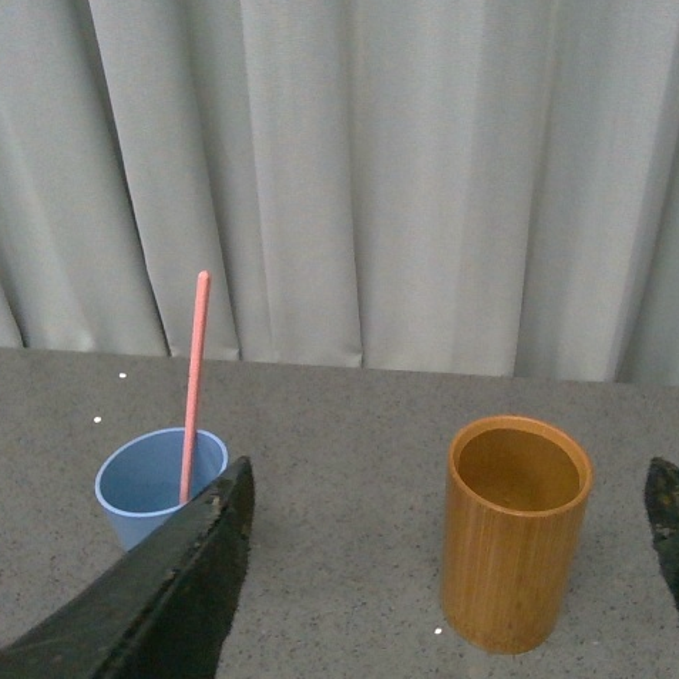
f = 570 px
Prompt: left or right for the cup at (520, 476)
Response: Right, no doubt.

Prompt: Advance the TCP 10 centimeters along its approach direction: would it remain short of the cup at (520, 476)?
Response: Yes.

